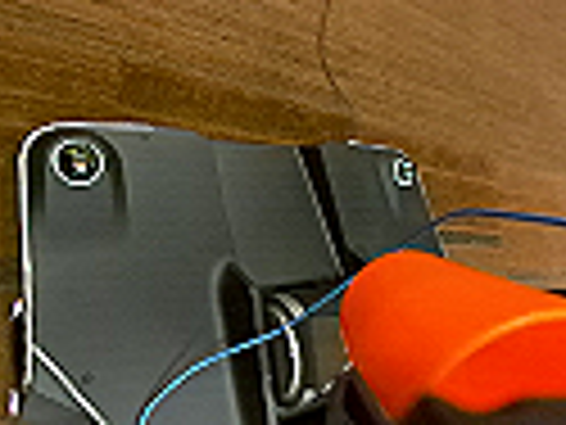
Input: The point at 215,92 — depth?
A) 41.9 centimeters B) 83.5 centimeters C) 21.0 centimeters D) 166.4 centimeters
Output: B) 83.5 centimeters
Input: The point at 387,137 — depth?
A) 356.2 centimeters B) 198.2 centimeters C) 110.3 centimeters
Output: C) 110.3 centimeters
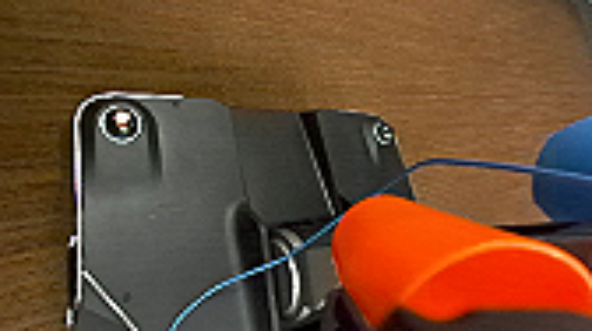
Input: The orange bowl at 442,265 — depth?
A) 10.3 centimeters B) 21.3 centimeters C) 2.4 centimeters D) 4.9 centimeters
Output: A) 10.3 centimeters
Input: The point at 322,96 — depth?
A) 96.0 centimeters B) 161.5 centimeters
Output: A) 96.0 centimeters
